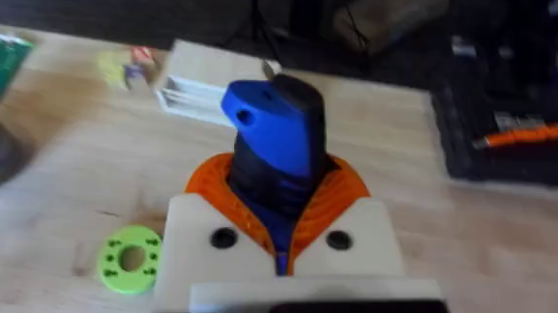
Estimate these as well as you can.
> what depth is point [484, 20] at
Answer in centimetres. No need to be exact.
231 cm
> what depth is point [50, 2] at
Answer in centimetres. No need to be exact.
199 cm
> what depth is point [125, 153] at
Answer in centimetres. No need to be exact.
59 cm
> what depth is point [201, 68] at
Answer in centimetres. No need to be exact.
62 cm
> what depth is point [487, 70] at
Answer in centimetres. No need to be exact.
67 cm
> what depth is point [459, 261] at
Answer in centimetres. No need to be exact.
55 cm
